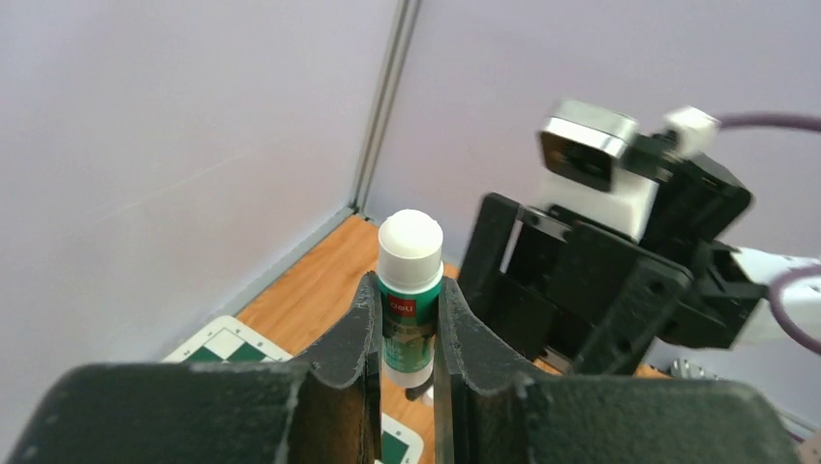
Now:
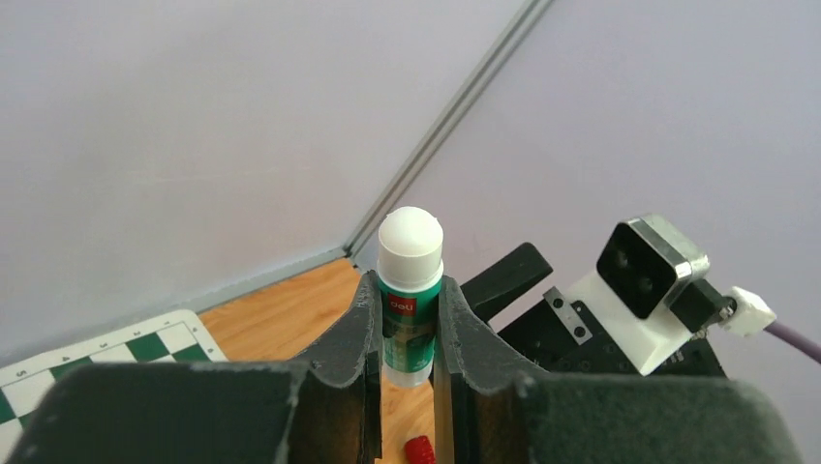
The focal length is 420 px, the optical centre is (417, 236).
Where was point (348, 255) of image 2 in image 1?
[356, 211]
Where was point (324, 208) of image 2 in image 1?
[313, 173]
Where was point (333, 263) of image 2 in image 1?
[345, 223]
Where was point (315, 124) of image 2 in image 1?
[263, 90]
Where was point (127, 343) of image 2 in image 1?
hidden
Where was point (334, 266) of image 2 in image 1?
[346, 225]
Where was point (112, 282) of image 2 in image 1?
[141, 316]
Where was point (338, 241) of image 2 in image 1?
[341, 200]
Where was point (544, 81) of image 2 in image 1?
out of view
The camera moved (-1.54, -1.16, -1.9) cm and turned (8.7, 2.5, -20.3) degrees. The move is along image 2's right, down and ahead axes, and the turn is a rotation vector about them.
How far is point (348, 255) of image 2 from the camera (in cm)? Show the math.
Same point in image 1: (356, 211)
Lens distortion: small
With the camera's turn undone = (356, 211) rotated by (-8.7, -2.5, 20.3) degrees = (339, 251)
Shift in x = 339 - 348 = -9 px, too small to triangulate
Depth ≈ 92.7 cm
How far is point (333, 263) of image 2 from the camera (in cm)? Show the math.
Same point in image 1: (345, 223)
Lens distortion: small
With the camera's turn undone = (345, 223) rotated by (-8.7, -2.5, 20.3) degrees = (324, 258)
Shift in x = 324 - 333 = -9 px, too small to triangulate
Depth ≈ 84.3 cm
